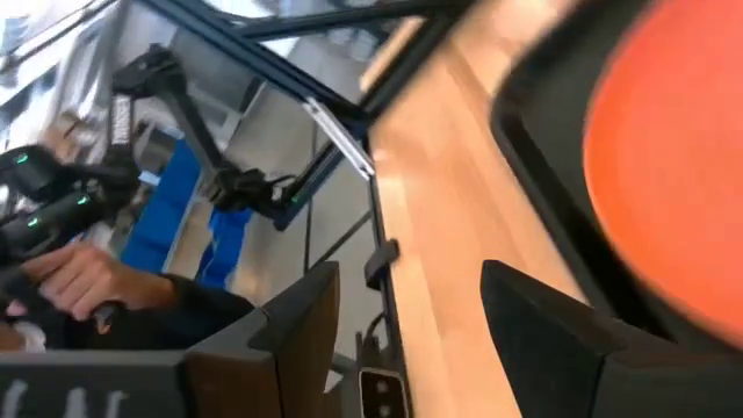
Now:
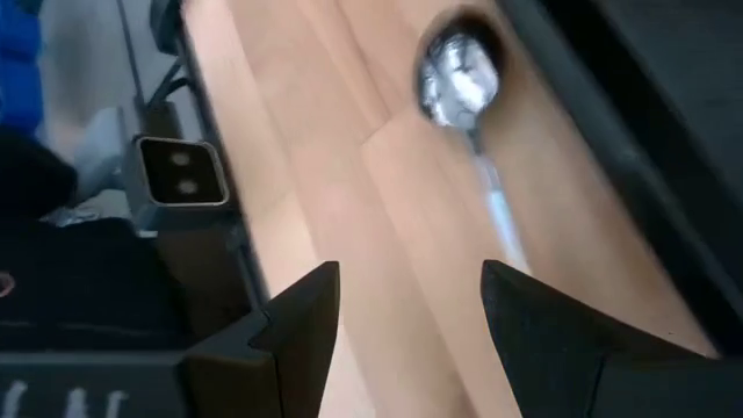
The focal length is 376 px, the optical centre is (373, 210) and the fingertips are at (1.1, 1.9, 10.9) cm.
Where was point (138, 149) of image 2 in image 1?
[359, 379]
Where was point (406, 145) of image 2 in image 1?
out of view
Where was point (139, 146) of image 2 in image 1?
[360, 377]
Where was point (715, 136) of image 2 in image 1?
out of view
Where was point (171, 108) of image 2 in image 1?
[377, 342]
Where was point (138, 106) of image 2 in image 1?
[358, 339]
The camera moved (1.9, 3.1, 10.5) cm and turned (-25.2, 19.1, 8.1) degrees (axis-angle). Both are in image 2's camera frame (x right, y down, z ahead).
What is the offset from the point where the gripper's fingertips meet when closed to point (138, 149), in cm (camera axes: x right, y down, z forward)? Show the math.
In image 1: (359, 379)
Lens distortion: small
Corrected for the turn = (359, 379) rotated by (25.2, -19.1, -8.1) degrees = (245, 216)
Disparity in x = 245 - 138 = 107 px
Pixels from centre = 245 - 373 = -128 px
Depth = (focal length * move right - pixels from centre * move ahead) / disparity = (376 * 1.9 - (-128) * 10.5) / 107 = (714.4 - (-1344)) / 107 = 2058.4 / 107 = 19.2 cm
Right of the camera = (x - centre x) * depth / focal length = (138 - 373) * 19.2 / 376 = -12.0 cm
Down from the camera = (y - centre y) * depth / focal length = (149 - 210) * 19.2 / 376 = -3.1 cm
From the fingertips = (right, down, depth) - fingertips = (-12.0, -3.1, 19.2) - (1.1, 1.9, 10.9) = (-13.1, -5.0, 8.3) cm
Between the fingers? no
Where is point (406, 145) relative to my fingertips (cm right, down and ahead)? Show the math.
In image 1: out of view, so can't triangulate
Estimated depth ≈ 15.5 cm
Right of the camera = (x - centre x) * depth / focal length = (406 - 373) * 15.5 / 376 = 1.4 cm
Down from the camera = (y - centre y) * depth / focal length = (145 - 210) * 15.5 / 376 = -2.7 cm
From the fingertips = (right, down, depth) - fingertips = (1.4, -2.7, 15.5) - (1.1, 1.9, 10.9) = (0.3, -4.6, 4.6) cm
Between the fingers? no
